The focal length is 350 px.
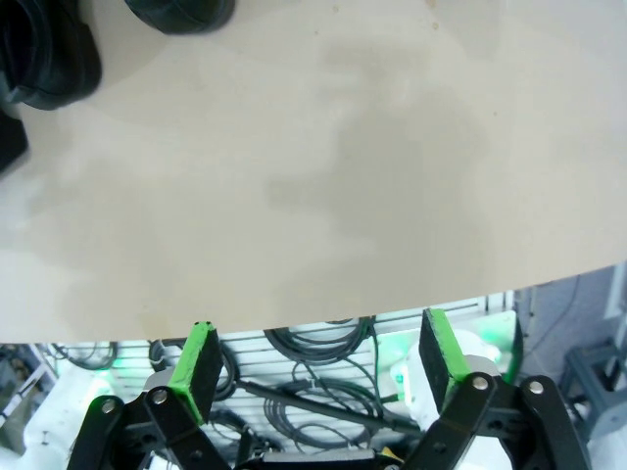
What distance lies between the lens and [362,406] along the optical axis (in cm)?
62.4

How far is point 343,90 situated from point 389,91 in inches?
1.49

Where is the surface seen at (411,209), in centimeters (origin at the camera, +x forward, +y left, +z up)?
(30.8, -8.7, 3.2)

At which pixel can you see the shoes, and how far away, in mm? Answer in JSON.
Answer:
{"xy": [49, 59], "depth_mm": 207}

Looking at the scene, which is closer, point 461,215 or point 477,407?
point 477,407

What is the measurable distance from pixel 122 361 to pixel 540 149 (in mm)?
813

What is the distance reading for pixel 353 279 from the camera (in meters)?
0.346

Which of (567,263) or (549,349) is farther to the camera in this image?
(549,349)

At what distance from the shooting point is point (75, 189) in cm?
33.8

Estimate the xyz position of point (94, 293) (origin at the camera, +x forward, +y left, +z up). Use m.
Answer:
(0.401, 0.289, -0.064)

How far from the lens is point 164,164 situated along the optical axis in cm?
31.5

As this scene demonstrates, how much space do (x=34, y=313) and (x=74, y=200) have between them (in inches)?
10.49

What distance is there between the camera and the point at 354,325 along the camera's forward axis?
549 millimetres

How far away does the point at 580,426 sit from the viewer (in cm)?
131.2

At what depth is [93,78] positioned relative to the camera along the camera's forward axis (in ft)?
0.904

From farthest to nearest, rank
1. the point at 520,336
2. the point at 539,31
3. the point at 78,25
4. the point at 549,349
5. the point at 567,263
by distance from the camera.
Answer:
the point at 549,349 → the point at 520,336 → the point at 567,263 → the point at 78,25 → the point at 539,31

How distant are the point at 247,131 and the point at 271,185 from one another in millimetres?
53

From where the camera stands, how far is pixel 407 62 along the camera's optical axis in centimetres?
25.4
